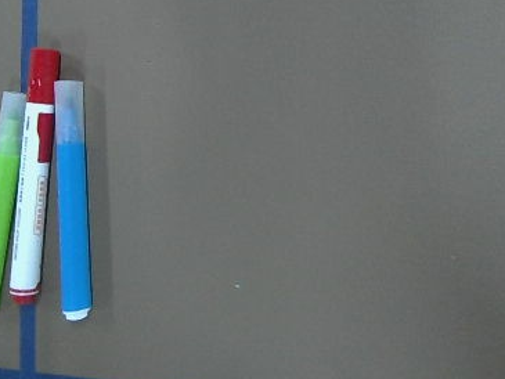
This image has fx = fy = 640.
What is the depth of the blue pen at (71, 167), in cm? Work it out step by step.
True size ≈ 13.3 cm
Endpoints: (69, 80), (77, 319)
Size in pixels = √((77 - 69)² + (319 - 80)²) = 239 px
Depth = focal length × true size / size in pixels = 640 × 13.3 / 239 = 35.6 cm
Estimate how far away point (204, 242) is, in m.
0.351
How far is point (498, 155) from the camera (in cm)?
32.1
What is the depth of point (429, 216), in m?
0.327
